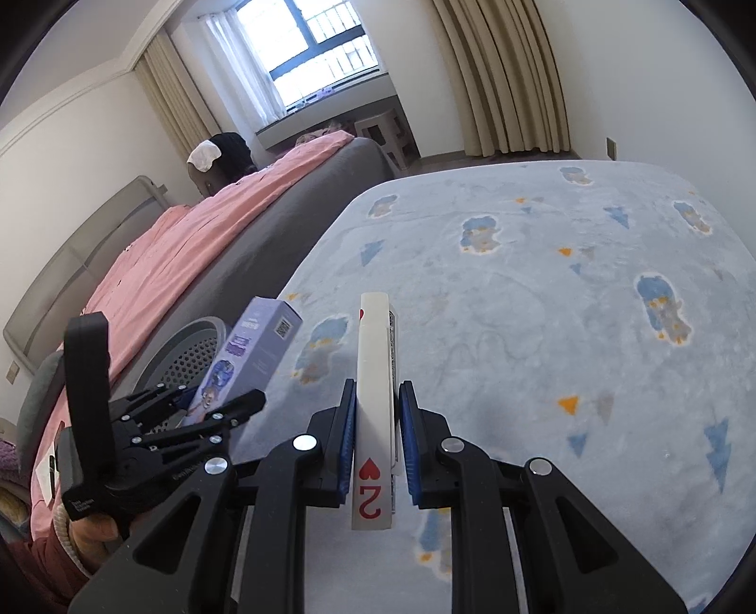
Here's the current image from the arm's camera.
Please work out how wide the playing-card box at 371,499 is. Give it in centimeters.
1.4 cm.
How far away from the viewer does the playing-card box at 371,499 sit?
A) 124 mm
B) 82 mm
B
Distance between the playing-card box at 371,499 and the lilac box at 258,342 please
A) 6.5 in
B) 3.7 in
A
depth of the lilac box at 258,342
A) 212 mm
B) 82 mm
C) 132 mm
A
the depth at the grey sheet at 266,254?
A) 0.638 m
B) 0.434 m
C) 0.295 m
A
